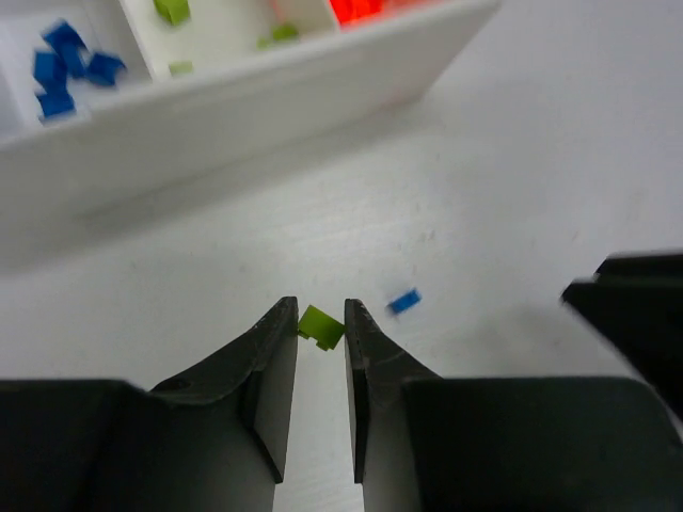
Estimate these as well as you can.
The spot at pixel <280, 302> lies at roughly 14 cm from the camera.
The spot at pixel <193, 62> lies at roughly 24 cm from the camera.
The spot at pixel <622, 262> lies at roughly 19 cm from the camera.
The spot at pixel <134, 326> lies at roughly 22 cm from the camera.
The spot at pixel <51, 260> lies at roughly 22 cm from the camera.
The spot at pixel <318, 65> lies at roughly 17 cm from the camera.
